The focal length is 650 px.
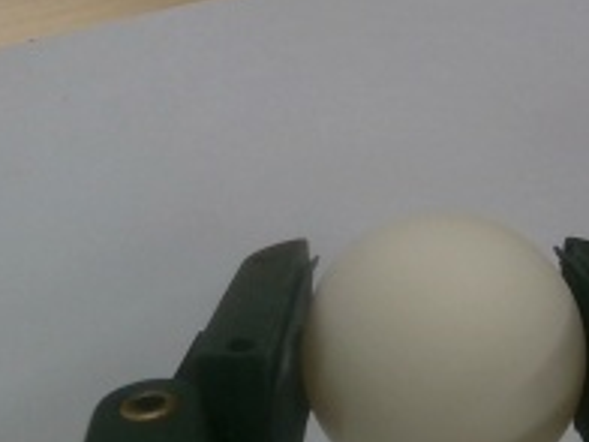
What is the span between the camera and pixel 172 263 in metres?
0.230

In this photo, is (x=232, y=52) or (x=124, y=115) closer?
(x=124, y=115)

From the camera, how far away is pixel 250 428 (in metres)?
0.076

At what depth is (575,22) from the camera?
1.244ft

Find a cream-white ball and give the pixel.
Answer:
[443,350]

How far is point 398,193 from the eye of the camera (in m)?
0.262

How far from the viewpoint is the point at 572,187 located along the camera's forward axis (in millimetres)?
274

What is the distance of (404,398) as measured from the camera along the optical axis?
0.261 feet

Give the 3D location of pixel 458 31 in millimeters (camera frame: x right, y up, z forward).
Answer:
(91, 105, 359)

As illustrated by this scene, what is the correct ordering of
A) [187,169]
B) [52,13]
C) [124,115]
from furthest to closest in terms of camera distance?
[52,13], [124,115], [187,169]

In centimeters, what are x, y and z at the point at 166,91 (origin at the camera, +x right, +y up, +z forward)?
(-5.5, 5.6, 29.7)

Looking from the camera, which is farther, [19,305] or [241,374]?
[19,305]

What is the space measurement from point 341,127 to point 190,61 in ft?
0.261

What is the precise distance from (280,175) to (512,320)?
19.9 cm

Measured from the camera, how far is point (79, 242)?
233 mm

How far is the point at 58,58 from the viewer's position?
0.307m

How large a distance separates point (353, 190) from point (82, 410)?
5.05 inches

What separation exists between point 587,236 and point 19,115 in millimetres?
234
